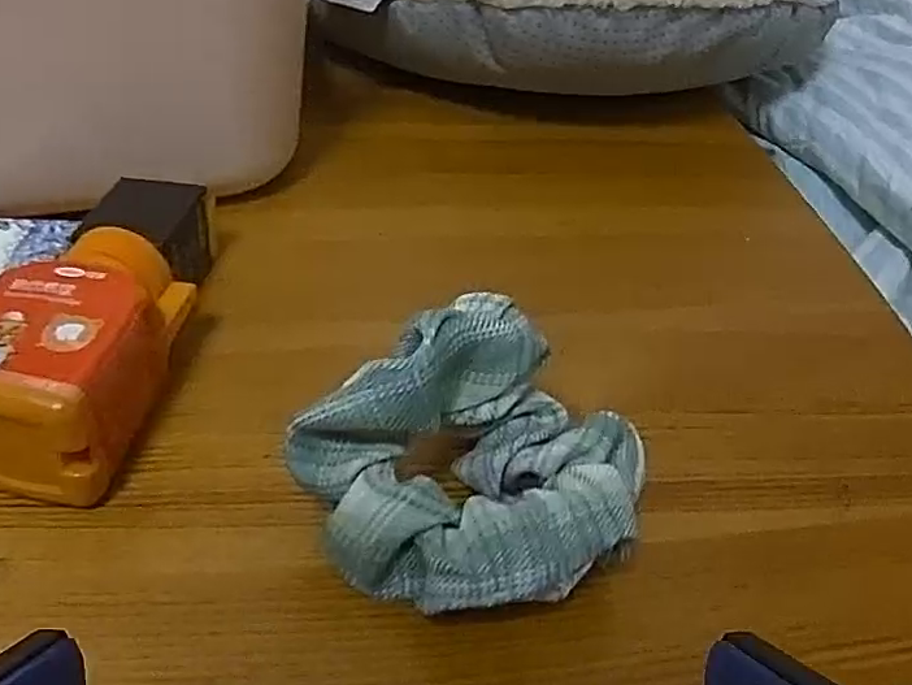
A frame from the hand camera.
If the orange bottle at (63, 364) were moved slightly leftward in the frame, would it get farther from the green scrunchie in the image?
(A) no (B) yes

B

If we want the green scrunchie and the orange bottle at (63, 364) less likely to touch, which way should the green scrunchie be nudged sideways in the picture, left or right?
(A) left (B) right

B

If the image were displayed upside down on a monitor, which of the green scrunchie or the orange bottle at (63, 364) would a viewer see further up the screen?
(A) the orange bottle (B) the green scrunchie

B

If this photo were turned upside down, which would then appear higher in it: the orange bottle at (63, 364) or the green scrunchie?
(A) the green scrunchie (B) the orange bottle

A

